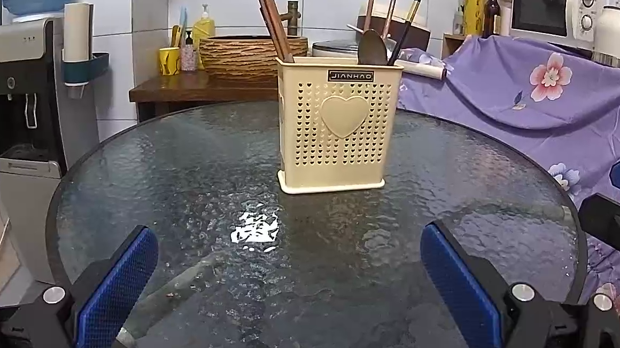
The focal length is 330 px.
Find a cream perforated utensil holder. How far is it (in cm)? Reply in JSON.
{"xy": [336, 127], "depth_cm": 37.1}
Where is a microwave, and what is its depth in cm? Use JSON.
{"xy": [558, 7], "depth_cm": 77.1}
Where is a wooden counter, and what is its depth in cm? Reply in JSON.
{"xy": [195, 87], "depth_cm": 99.1}
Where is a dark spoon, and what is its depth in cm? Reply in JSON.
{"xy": [371, 47], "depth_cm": 38.4}
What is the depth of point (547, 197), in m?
0.37
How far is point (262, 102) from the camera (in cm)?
82.0
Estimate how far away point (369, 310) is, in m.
0.22
